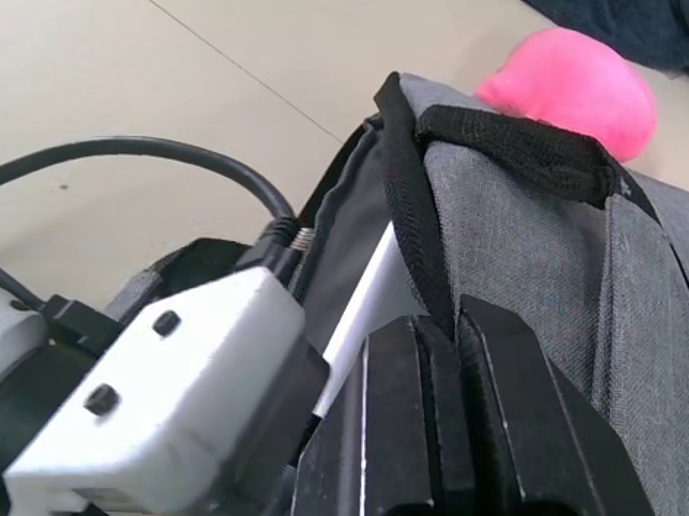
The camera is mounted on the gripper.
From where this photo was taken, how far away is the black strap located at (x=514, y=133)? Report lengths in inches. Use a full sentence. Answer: In this image, the depth of the black strap located at (x=514, y=133) is roughly 5.0 inches.
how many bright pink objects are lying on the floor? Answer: there is one bright pink object on the floor.
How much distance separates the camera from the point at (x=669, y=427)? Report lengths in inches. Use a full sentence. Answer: The depth of the point at (x=669, y=427) is 3.6 inches.
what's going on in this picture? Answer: a black gripper is at the edge of an open grey bag on a pale floor, with a pink rounded object behind it and a white housing with a black cable on the left.
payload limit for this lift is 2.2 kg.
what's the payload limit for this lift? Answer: 2.2 kg
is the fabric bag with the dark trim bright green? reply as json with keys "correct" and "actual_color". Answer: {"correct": false, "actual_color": "grey"}
